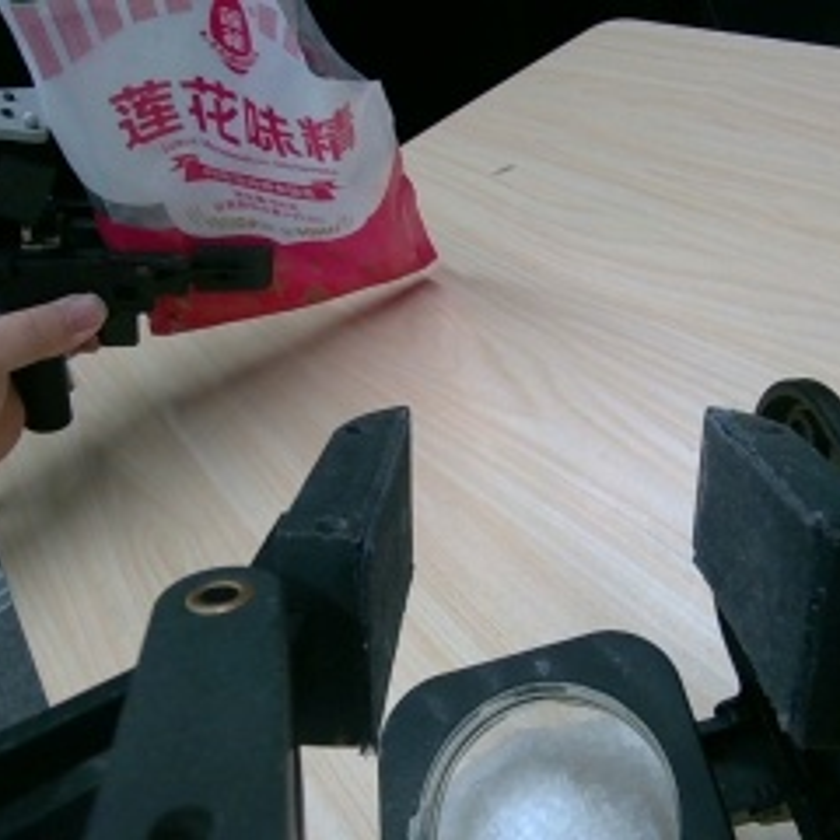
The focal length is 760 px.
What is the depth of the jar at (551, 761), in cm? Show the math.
Actual span ≈ 5.2 cm
Edge pixels: (435, 761), (666, 761)
Span in the image = 666 − 435 = 231 px
Distance = focal length × actual span / span in the image = 760 × 5.2 / 231 = 17.1 cm
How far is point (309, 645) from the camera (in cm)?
7.4
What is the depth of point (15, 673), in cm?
115.0
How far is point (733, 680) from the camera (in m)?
0.249
